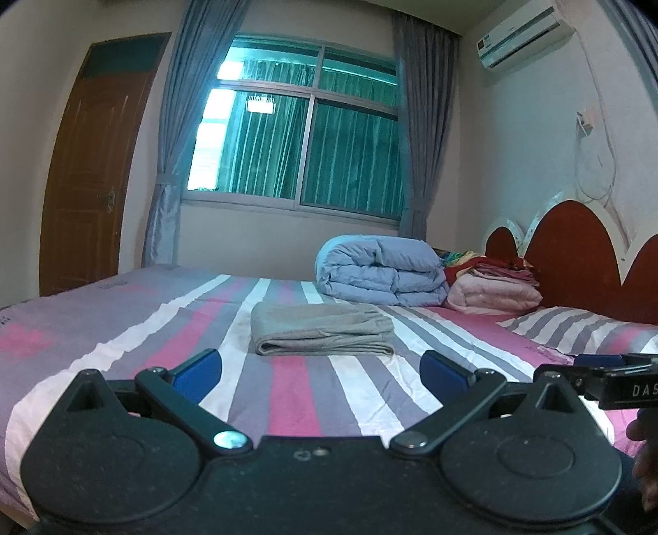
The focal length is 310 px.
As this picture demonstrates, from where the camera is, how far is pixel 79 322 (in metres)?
0.476

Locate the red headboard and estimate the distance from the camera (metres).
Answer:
(571, 255), 1.060 metres

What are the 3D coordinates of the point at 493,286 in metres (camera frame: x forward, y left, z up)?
(1.185, -0.742, -0.027)

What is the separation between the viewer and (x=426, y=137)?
1.988 metres

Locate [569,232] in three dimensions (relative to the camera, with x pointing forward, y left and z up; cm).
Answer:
(107.5, -115.4, 22.0)

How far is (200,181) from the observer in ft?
6.319

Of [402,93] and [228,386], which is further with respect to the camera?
[402,93]

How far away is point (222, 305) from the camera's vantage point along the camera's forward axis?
837mm

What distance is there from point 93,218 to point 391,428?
2.228 meters

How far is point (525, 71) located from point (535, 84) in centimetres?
14.7

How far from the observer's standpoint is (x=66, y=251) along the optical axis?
64.91 inches

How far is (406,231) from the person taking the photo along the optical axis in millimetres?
2081

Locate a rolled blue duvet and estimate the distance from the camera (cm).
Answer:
(380,270), 121.7 cm

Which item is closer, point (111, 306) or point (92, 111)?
point (111, 306)

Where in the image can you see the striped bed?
(123, 329)

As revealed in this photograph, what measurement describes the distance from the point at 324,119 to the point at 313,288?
1.374 meters

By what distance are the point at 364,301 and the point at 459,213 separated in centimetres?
146.3

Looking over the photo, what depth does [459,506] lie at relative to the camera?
0.131ft

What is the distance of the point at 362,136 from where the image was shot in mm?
2085

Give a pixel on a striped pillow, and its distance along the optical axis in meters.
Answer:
[583,329], 0.703 meters

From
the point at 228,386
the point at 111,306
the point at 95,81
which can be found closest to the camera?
the point at 228,386
